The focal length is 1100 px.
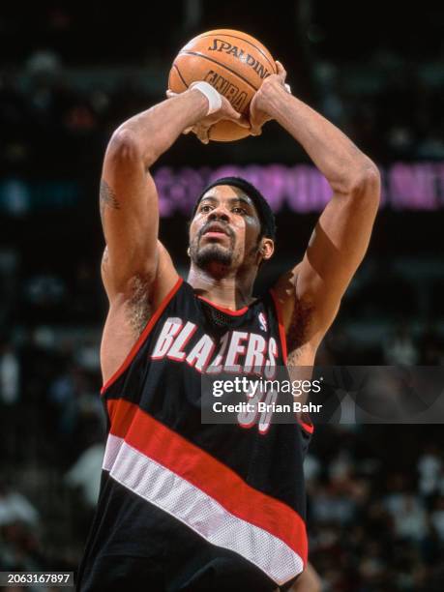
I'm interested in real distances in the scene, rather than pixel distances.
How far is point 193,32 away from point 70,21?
2966 millimetres

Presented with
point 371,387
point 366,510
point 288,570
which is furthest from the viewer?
point 366,510

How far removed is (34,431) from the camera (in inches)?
510

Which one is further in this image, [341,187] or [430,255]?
[430,255]

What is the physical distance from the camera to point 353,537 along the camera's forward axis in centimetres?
1126

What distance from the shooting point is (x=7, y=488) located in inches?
448

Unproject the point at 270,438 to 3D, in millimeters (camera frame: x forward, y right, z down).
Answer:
(4172, 183, 540)

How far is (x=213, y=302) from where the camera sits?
4512 millimetres

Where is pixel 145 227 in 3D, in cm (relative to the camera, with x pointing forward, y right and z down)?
(424, -29, -26)

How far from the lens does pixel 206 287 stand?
15.1 ft

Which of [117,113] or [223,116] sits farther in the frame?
[117,113]

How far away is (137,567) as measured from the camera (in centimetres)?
384

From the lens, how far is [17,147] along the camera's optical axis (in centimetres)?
1614

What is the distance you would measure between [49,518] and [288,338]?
8.46 meters

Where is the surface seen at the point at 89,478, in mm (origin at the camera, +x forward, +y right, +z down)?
(12102, -1455, 2001)

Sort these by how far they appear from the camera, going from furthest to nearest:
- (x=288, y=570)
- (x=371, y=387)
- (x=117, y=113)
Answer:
(x=117, y=113) → (x=371, y=387) → (x=288, y=570)

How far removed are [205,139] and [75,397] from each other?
344 inches

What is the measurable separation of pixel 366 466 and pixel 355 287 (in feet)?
20.9

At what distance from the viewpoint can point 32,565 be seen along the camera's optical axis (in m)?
9.88

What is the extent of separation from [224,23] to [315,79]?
5.79 feet

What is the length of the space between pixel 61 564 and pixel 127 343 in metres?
6.09

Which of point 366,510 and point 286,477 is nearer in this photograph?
point 286,477

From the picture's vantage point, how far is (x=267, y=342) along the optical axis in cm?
439
